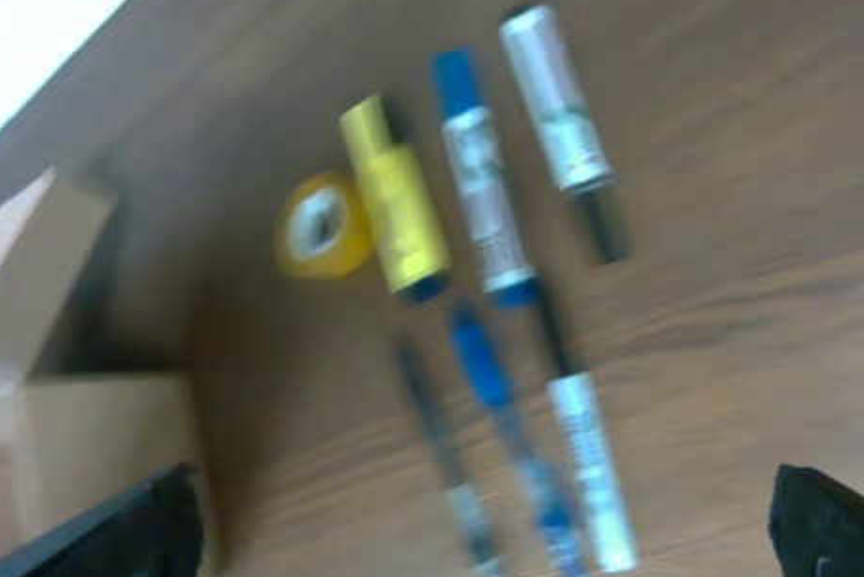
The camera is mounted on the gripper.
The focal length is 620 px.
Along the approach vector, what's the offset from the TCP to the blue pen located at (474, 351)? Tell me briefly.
19.2 cm forward.
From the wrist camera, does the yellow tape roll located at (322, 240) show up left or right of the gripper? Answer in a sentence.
For the yellow tape roll located at (322, 240), it's left.
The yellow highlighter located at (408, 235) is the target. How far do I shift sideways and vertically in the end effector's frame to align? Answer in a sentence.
To line the gripper up with the yellow highlighter located at (408, 235) in its own frame, it should move 4.6 cm left and 4.7 cm down.
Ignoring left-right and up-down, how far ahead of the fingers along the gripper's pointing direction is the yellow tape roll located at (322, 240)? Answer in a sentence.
I'd say 25.6 cm.
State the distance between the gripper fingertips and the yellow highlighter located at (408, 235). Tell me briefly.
About 24.2 cm.
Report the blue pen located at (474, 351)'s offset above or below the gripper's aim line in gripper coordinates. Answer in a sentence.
The TCP, moving up or down in gripper coordinates to center on the blue pen located at (474, 351), needs to go 9.3 cm down.
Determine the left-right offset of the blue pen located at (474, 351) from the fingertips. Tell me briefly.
About 1.0 cm left, I think.
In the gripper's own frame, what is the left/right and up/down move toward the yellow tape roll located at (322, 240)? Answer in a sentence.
The alignment correction needed for the yellow tape roll located at (322, 240) in gripper coordinates is 9.9 cm left and 6.0 cm down.
